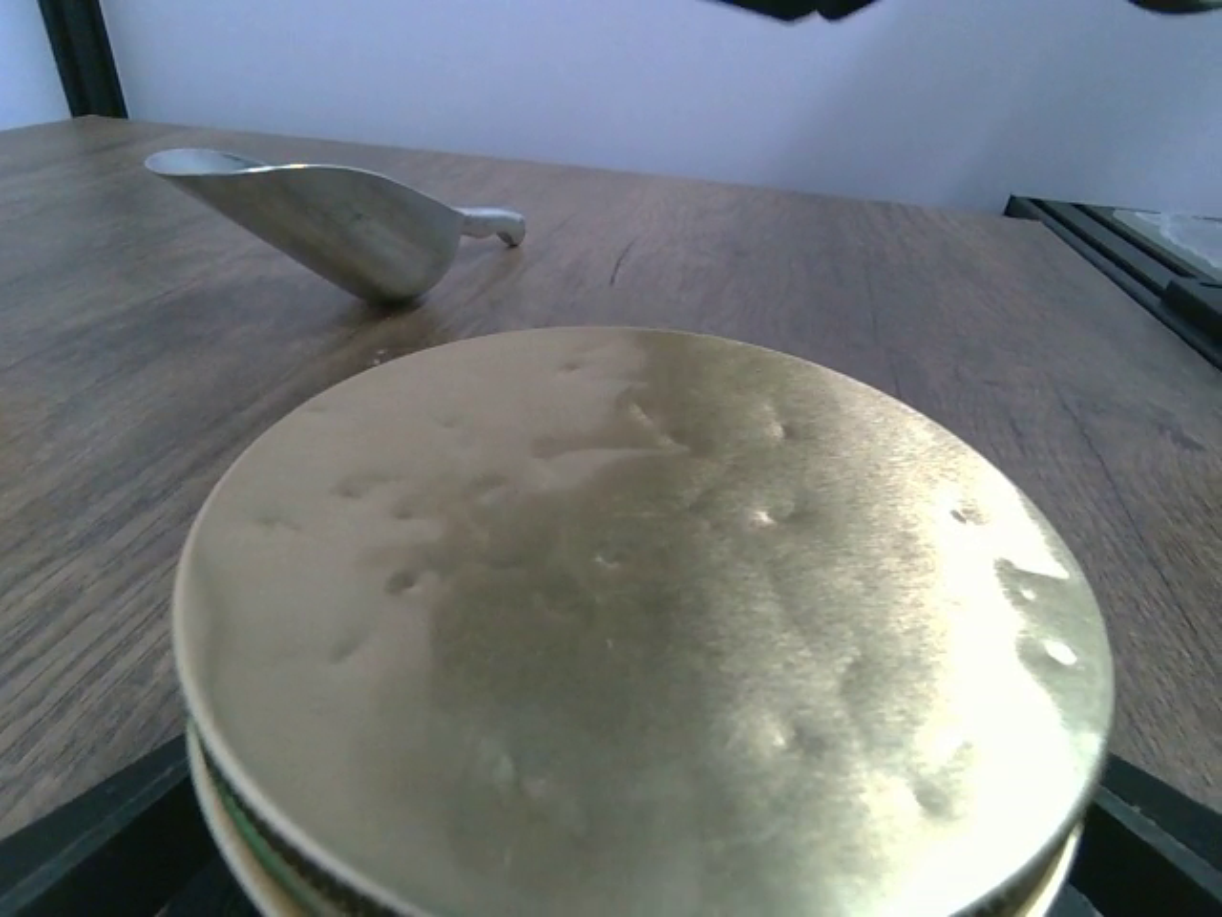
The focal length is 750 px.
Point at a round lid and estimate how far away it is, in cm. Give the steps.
Location: (592, 621)
Endpoints: (174, 622), (1100, 622)
Size in pixels = 1100 - 174 = 926 px
Physical size ~ 7.8 cm
Distance = focal length * physical size / size in pixels = 750 * 7.8 / 926 = 6.3 cm
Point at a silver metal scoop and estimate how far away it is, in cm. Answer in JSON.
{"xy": [358, 228], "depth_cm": 25.7}
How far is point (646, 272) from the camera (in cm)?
36.0
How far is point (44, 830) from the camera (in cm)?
6.0
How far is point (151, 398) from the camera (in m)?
0.22
